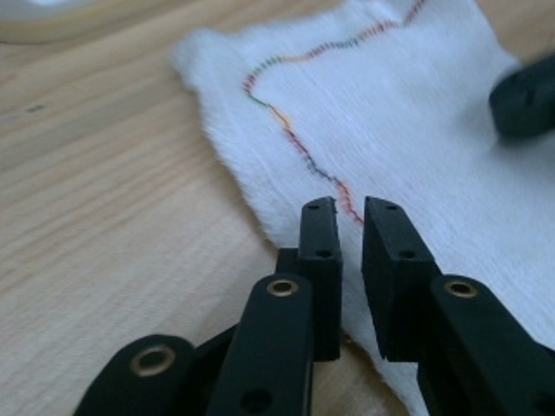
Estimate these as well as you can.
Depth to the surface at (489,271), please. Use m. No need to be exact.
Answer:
0.10 m
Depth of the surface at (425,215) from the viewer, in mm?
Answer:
115 mm
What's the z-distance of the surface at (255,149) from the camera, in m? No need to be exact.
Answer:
0.13 m
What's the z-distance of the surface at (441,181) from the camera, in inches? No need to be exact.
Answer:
5 in
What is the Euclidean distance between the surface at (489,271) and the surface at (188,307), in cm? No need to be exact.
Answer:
9 cm
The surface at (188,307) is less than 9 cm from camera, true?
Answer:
no
